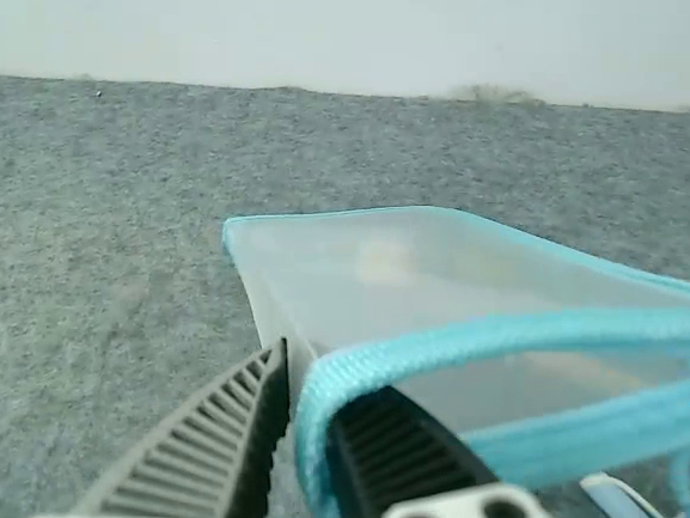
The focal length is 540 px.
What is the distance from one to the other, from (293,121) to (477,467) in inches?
12.76

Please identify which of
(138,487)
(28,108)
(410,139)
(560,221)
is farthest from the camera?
(28,108)

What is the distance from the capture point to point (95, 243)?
28.9 centimetres

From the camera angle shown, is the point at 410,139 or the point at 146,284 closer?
the point at 146,284

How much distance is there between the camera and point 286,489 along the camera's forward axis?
194mm

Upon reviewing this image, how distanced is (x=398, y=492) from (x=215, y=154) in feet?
0.981

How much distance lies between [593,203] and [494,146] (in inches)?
2.94

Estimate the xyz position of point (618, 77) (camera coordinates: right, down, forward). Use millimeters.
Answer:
(188, -125, 372)

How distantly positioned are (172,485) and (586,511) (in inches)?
6.41

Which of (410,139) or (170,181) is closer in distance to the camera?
(170,181)

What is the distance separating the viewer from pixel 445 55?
0.378 meters

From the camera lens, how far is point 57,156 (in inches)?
13.68

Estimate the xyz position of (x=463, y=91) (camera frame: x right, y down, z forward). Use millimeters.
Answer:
(86, -121, 391)

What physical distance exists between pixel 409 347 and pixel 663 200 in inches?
10.63

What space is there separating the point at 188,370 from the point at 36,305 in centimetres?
8.7

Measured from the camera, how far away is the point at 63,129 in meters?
0.370

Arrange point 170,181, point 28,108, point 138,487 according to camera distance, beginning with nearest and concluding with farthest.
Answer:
point 138,487 < point 170,181 < point 28,108

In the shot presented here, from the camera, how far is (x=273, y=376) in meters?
0.116

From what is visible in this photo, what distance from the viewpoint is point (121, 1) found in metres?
0.382

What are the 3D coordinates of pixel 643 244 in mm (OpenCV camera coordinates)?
(157, -8, 284)

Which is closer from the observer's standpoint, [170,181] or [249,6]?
[170,181]

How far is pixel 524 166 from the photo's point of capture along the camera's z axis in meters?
0.335

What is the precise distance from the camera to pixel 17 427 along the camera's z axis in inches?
8.36
